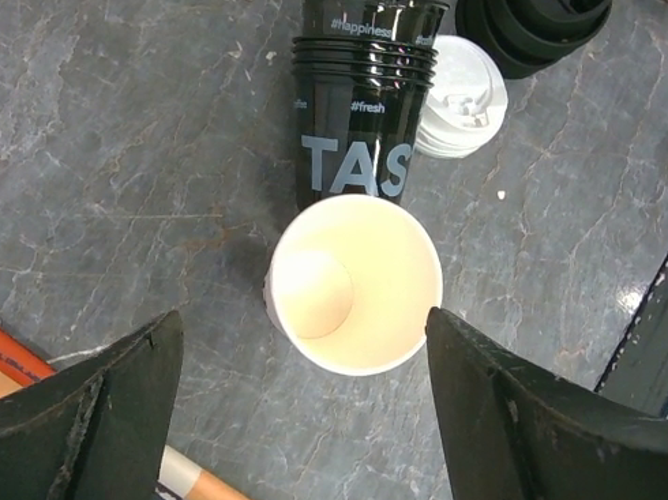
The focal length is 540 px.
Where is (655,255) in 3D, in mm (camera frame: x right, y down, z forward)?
(267, 5, 455)

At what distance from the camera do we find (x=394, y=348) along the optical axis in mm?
284

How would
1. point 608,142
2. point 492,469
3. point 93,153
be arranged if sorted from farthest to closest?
point 608,142 > point 93,153 > point 492,469

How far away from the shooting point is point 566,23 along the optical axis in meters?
0.370

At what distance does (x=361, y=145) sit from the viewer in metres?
0.302

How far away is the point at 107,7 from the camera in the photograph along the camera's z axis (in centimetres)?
35.3

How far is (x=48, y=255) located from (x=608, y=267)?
417 millimetres

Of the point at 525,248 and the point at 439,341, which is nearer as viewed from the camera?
the point at 439,341

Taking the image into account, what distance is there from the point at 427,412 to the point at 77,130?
0.305m

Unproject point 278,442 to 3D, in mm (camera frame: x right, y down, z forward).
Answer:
(-37, 127, 349)

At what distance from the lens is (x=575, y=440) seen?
68mm

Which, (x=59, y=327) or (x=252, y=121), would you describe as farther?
(x=252, y=121)

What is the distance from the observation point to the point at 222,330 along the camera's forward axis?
34.8 centimetres

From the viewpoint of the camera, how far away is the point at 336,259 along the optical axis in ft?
1.145

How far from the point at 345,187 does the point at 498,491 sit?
9.12 inches

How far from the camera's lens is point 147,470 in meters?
0.114

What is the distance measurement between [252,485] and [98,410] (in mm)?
282

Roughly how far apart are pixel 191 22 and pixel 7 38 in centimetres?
11.9

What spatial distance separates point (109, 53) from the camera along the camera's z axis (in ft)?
1.149

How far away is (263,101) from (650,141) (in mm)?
336

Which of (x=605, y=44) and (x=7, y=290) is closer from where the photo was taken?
(x=7, y=290)

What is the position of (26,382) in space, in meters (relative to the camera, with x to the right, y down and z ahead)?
(-0.178, 0.077, 0.298)

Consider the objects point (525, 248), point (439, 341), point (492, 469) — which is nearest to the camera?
point (492, 469)
